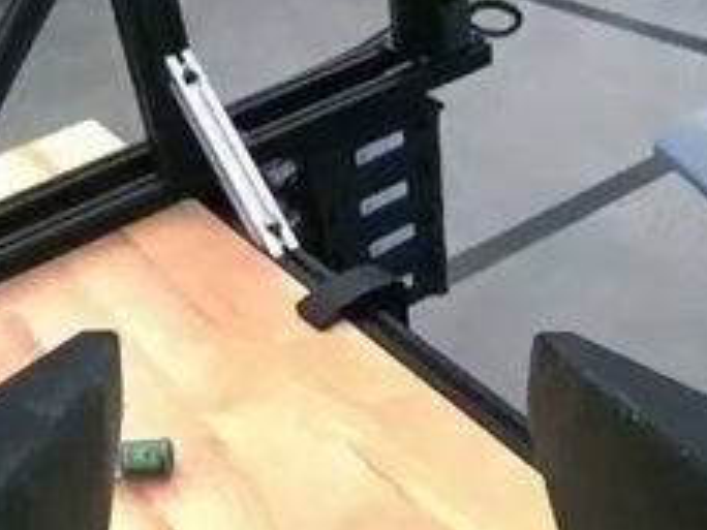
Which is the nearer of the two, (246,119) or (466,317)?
(246,119)

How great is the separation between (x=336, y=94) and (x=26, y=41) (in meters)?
0.281

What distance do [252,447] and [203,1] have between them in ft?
10.012

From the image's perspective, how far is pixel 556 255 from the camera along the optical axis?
2016mm

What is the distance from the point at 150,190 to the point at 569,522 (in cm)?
62.5

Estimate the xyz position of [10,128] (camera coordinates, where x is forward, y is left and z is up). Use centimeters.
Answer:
(279.4, 99.1, 39.4)

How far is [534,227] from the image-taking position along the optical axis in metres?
2.104

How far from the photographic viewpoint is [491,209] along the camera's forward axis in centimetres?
217.8

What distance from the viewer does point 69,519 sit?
0.281 ft

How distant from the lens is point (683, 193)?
214.1 centimetres

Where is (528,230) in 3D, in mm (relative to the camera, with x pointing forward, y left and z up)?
(2096, -349, 72)

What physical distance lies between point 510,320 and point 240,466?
1.414 meters

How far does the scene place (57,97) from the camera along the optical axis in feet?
9.630

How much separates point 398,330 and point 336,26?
8.598ft

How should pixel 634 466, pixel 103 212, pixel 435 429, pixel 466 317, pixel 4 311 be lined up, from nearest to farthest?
pixel 634 466 < pixel 435 429 < pixel 4 311 < pixel 103 212 < pixel 466 317

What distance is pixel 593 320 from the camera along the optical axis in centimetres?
184.5

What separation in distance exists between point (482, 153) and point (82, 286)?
1.817 metres

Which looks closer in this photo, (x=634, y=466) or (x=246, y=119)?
(x=634, y=466)

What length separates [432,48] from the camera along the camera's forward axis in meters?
0.804

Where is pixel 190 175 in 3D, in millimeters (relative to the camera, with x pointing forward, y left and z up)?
(702, 116, 64)

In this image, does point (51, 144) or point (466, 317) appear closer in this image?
point (51, 144)

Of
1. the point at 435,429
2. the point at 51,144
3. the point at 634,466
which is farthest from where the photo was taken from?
the point at 51,144

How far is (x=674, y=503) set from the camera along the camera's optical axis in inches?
3.22
